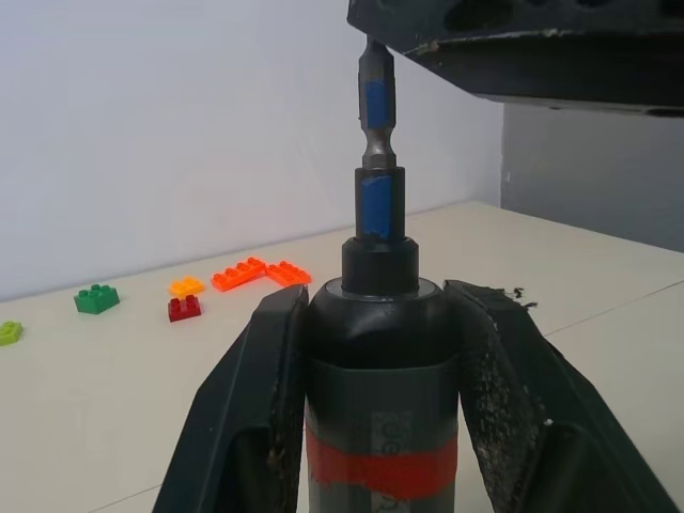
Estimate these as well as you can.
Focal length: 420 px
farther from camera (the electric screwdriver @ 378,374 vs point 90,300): point 90,300
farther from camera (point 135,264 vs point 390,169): point 135,264
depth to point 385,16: 7.1 cm
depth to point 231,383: 6.5 cm
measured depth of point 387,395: 7.9 cm
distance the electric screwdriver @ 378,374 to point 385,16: 6.3 cm
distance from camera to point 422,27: 6.6 cm
